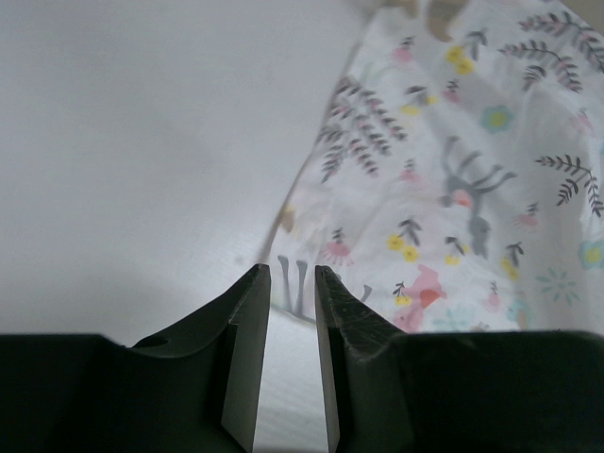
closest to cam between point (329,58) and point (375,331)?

Point (375,331)

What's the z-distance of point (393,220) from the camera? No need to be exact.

Approx. 295 mm

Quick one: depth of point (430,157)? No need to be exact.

Approx. 325 mm

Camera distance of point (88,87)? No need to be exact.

Approx. 210 mm

